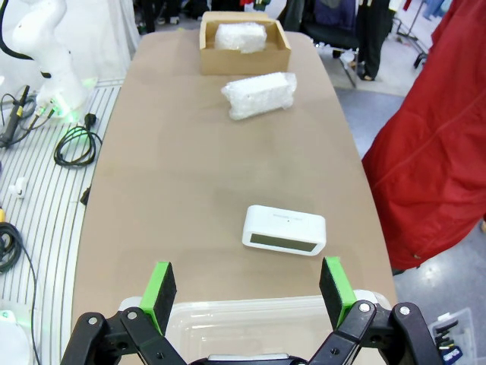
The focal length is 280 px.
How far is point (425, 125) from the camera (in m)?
0.47
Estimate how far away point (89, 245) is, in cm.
45.8
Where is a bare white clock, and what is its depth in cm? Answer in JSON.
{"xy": [285, 229], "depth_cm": 42.9}
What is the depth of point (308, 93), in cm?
71.3
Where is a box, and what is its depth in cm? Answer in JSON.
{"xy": [243, 53], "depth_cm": 67.1}
